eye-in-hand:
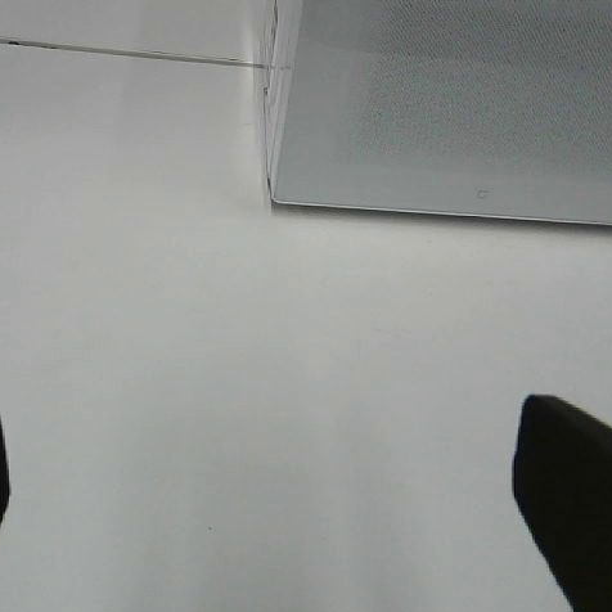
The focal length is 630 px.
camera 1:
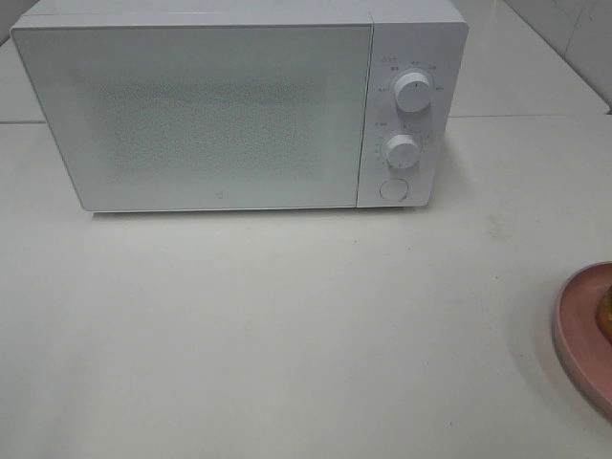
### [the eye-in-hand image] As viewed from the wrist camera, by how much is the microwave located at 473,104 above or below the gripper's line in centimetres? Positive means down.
-2.7

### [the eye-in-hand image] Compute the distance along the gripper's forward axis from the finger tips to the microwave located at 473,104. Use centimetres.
38.2

